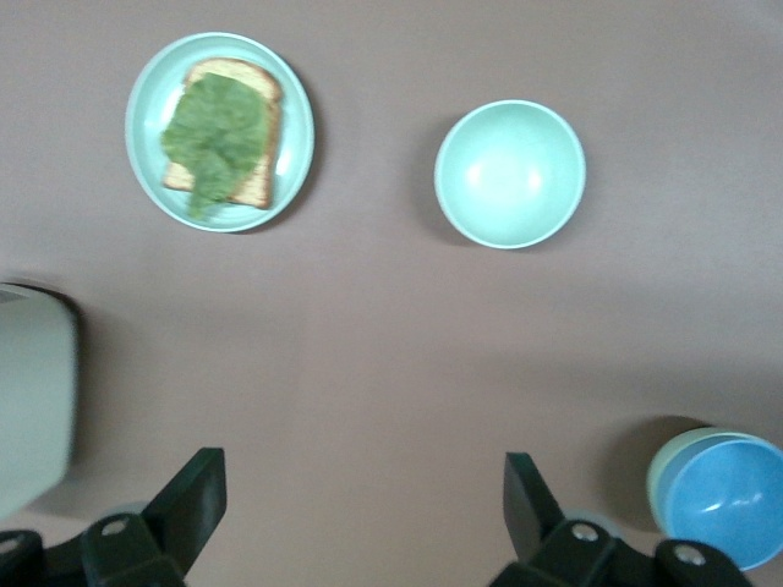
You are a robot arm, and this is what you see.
From the viewpoint of this photo, the blue bowl @ (x=718, y=492) is 499mm away.
Edge to edge, the green bowl @ (x=509, y=164) spans 138mm.
The actual distance between the blue bowl @ (x=718, y=492) and the green bowl @ (x=509, y=164) is close to 411mm.
